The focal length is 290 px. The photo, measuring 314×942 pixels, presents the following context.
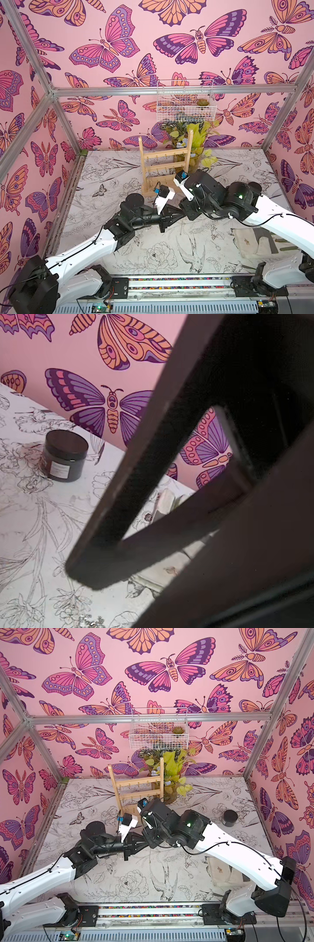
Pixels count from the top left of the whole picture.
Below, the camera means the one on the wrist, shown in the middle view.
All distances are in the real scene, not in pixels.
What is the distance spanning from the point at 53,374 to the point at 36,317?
0.108m

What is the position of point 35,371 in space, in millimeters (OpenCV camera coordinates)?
(-275, -212, 751)

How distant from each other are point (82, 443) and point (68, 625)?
0.976 feet

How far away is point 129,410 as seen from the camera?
27.99 inches

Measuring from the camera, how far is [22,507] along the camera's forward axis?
461mm

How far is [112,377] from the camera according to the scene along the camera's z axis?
2.284 feet

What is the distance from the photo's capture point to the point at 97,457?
646 mm

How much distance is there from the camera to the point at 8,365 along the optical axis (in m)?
0.766

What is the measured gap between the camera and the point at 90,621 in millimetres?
354

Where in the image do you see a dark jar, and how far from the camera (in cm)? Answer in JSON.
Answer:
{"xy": [64, 455], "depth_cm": 51.5}

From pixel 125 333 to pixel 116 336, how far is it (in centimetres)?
2.0

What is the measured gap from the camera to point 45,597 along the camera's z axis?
0.361 m

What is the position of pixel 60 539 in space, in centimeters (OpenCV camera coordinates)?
(-13.5, 9.5, 43.6)

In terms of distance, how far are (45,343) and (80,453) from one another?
325mm

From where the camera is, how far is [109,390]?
0.709 meters
